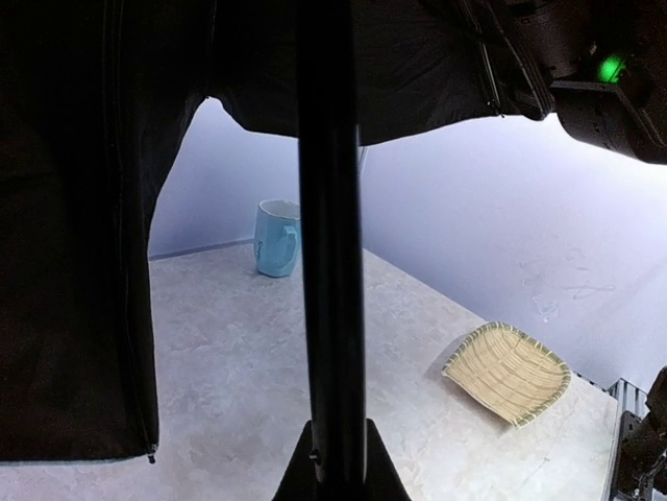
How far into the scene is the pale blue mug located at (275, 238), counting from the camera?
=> 56.5 cm
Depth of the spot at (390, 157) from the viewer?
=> 80.2 cm
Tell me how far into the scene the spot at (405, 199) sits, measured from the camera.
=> 78.9 cm
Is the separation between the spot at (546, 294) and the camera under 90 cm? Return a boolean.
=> True
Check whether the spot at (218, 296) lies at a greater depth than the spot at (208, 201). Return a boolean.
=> False
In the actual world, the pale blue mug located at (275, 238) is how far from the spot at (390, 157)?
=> 37.3 cm
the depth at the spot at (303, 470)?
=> 6.9 cm
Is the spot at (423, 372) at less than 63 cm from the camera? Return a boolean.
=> True
